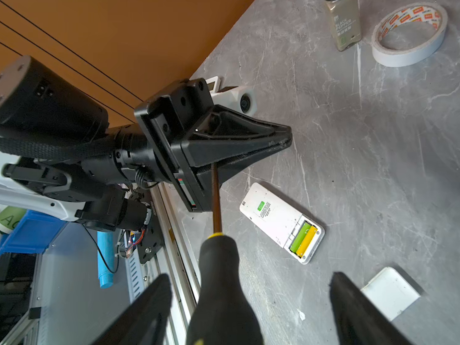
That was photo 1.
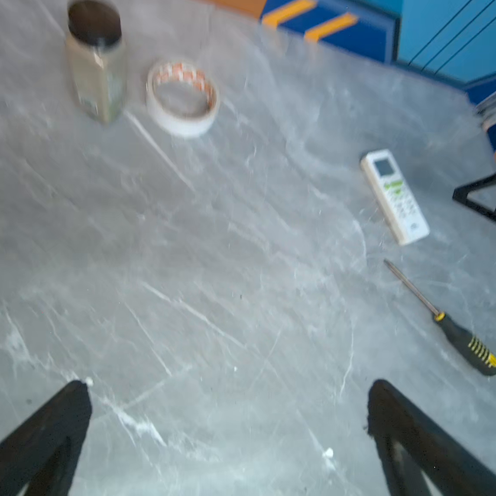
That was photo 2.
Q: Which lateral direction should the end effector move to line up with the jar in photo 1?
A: right
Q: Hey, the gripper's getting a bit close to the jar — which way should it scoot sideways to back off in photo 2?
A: right
